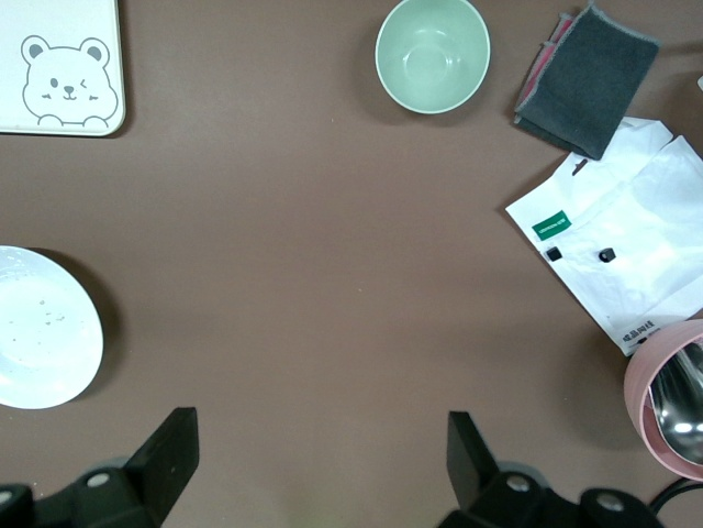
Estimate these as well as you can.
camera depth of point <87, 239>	0.55 m
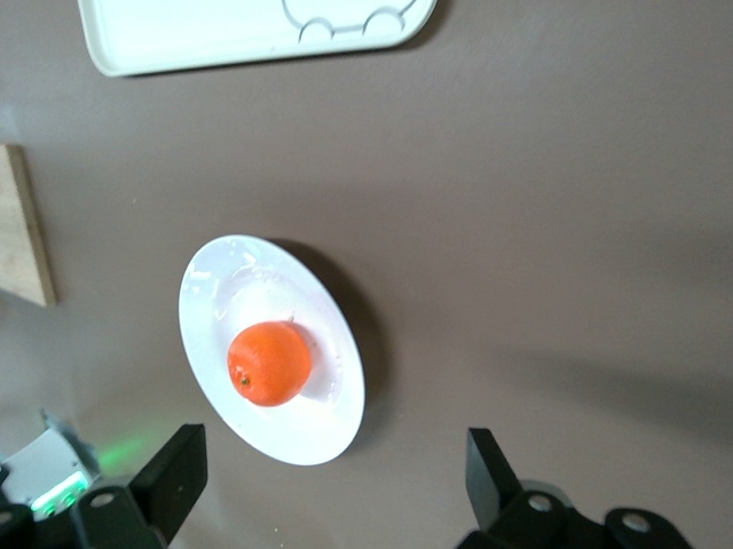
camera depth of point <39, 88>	0.54 m
